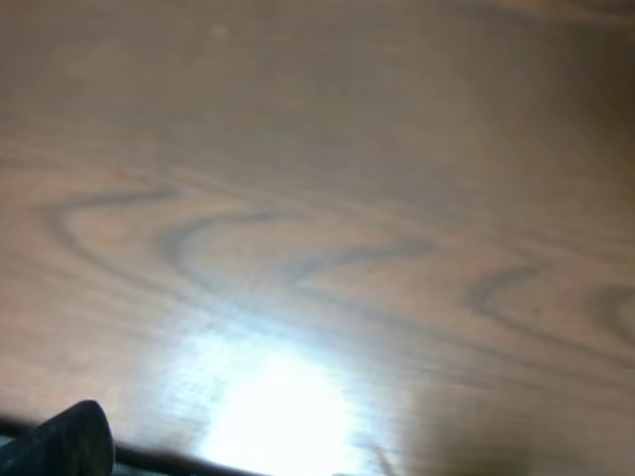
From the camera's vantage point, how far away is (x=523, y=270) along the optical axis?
378 millimetres

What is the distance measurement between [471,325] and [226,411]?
0.648ft

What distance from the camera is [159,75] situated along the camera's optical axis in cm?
41.6

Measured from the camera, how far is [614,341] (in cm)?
36.8

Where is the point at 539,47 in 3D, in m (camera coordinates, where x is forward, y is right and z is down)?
(0.377, 0.165, -0.141)

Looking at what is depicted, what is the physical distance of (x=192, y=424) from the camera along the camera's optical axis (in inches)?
16.24

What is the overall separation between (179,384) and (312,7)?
30.5 centimetres

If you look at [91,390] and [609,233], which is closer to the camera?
[609,233]

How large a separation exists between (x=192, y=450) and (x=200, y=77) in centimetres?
28.7

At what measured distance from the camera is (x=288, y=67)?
0.403m

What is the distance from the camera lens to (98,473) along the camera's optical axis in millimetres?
95

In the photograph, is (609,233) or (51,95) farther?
(51,95)

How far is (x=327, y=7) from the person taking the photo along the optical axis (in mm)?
399

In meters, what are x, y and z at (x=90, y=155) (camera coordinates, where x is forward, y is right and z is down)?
(0.424, -0.175, -0.064)

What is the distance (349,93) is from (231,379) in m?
0.235

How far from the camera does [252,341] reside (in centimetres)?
40.6

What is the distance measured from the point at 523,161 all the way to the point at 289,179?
0.573 feet

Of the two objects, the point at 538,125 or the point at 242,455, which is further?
the point at 242,455

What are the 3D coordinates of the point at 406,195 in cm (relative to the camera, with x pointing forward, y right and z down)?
(39.0, 6.7, -3.1)

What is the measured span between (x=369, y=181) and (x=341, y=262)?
6.4 centimetres

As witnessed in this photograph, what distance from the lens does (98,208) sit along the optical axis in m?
0.423
